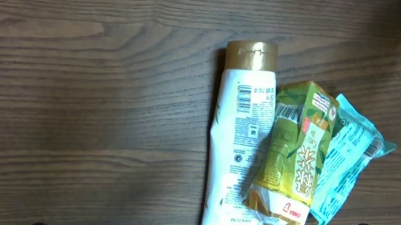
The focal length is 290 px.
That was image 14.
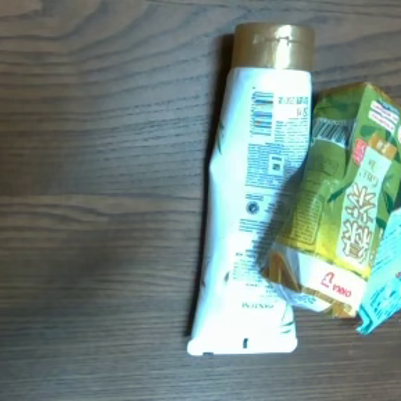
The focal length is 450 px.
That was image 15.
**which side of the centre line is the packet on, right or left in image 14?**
Right.

